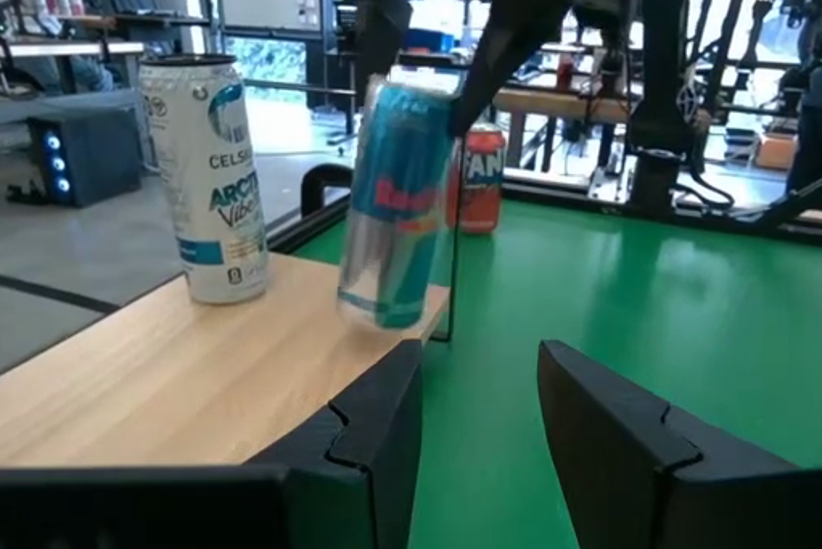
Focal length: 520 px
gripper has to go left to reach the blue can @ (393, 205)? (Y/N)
Y.
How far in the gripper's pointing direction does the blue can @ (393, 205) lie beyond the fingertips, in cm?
Approx. 18.2 centimeters.
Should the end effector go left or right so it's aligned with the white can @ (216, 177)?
Left.
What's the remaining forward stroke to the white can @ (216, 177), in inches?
Approx. 8.9 inches.
